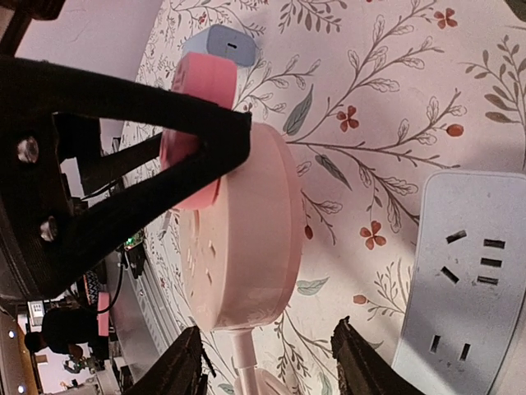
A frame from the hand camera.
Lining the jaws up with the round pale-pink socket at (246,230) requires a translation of one centimetre to the left and four centimetres up.
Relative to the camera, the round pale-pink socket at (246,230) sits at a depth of nine centimetres.
